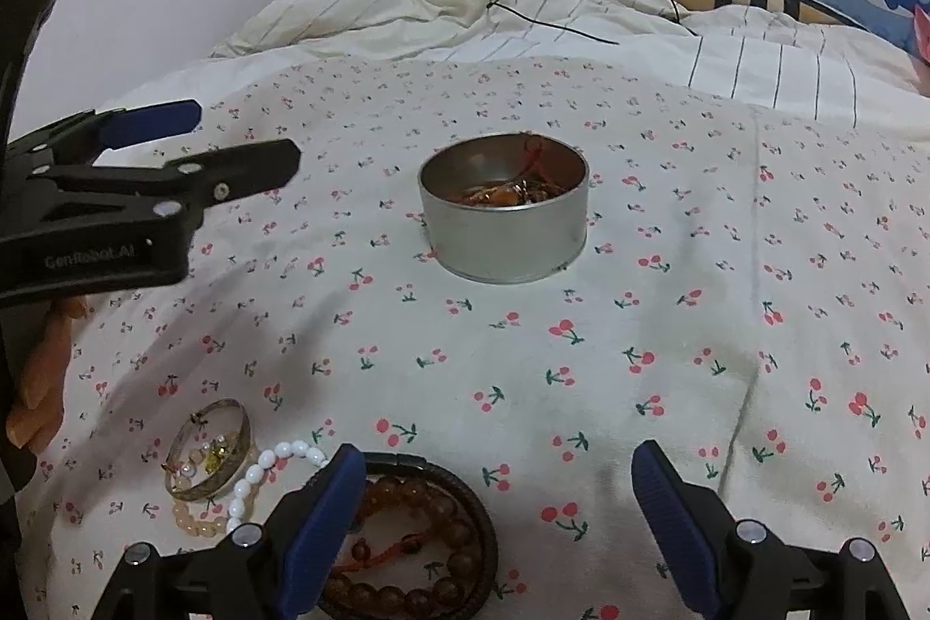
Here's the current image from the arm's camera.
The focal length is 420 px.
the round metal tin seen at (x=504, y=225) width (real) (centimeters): 9.1
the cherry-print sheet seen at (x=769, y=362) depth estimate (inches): 6.1
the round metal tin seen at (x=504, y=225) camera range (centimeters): 20.5
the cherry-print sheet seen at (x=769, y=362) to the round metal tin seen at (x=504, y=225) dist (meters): 0.142
